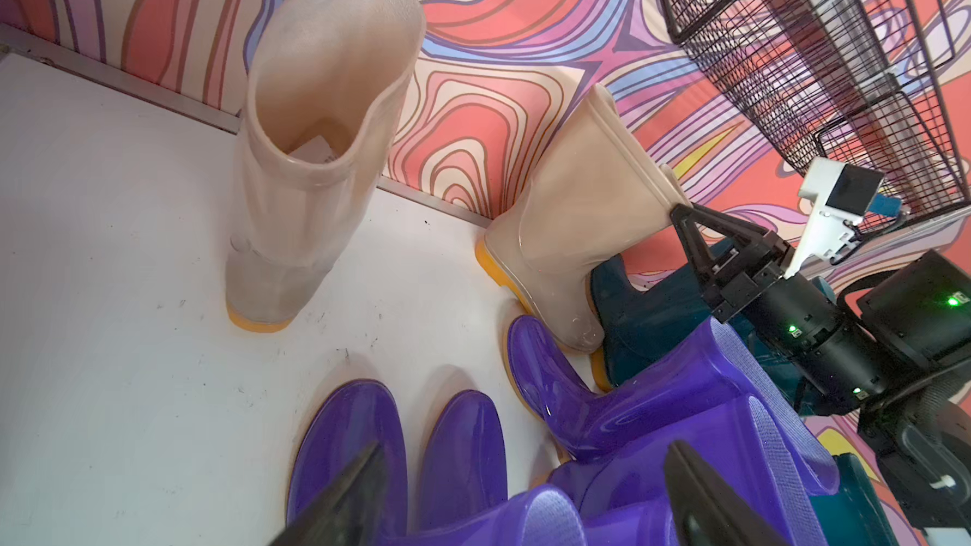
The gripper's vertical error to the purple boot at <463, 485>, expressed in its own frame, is 23.8 cm down.
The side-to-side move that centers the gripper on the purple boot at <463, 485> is 5.6 cm left.
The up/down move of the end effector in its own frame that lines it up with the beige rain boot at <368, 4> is 11.3 cm up.
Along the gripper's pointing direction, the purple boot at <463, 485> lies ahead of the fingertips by 14.8 cm.
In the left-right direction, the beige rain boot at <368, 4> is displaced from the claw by 8.4 cm left.
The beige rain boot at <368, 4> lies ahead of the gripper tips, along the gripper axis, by 17.0 cm.
